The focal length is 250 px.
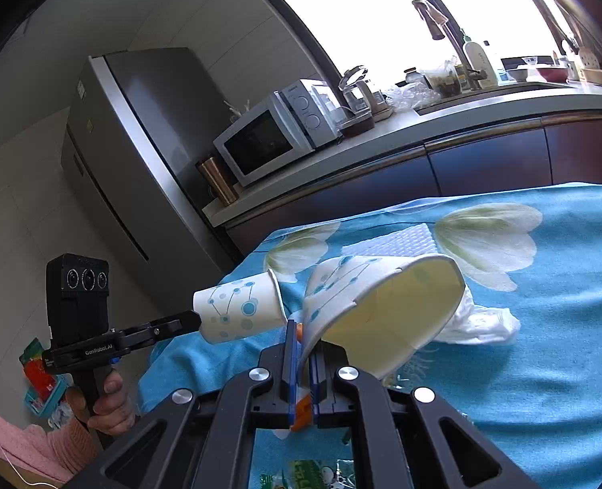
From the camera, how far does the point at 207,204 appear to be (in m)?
0.90

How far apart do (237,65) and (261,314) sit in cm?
130.3

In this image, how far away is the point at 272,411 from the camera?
59mm

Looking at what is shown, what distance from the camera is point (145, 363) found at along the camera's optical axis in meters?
1.25

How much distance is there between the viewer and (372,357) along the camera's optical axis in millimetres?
127

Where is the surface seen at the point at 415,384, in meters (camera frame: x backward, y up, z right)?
(-0.138, -0.096, 0.081)

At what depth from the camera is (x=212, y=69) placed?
102.9 centimetres

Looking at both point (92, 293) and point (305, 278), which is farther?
point (305, 278)

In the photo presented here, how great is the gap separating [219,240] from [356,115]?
0.76 meters

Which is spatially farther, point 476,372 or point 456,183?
point 456,183

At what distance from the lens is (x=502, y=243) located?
0.18 meters

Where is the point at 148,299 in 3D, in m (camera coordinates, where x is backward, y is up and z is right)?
(-1.402, -0.348, -1.028)

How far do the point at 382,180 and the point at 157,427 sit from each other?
2.006 feet

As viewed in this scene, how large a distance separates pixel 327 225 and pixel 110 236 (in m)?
1.36

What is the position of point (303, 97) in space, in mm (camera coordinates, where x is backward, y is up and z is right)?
(-699, 478, 7)

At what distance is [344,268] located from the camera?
0.401 ft

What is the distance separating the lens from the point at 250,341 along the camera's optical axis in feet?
0.91

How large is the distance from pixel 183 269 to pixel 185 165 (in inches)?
17.38

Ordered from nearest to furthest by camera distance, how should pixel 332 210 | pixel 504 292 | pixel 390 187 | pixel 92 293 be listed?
pixel 504 292 < pixel 92 293 < pixel 390 187 < pixel 332 210

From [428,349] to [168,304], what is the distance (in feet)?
4.88

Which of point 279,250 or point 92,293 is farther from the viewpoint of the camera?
point 279,250

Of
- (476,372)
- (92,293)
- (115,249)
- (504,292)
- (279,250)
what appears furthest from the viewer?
(115,249)

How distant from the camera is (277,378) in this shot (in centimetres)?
7.4
